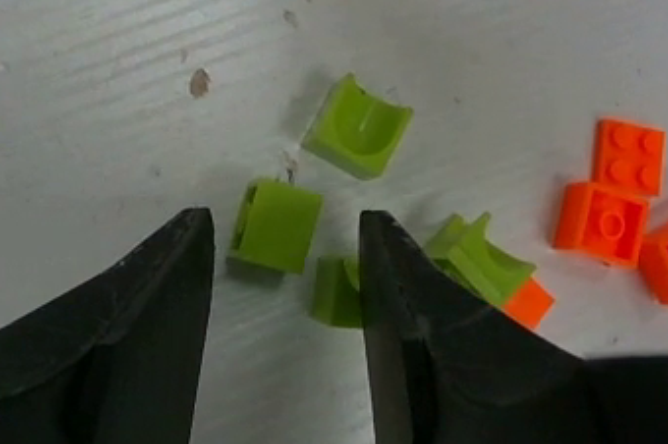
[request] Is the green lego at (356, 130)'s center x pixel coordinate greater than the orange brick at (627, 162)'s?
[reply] no
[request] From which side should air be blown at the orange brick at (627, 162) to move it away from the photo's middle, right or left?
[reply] left
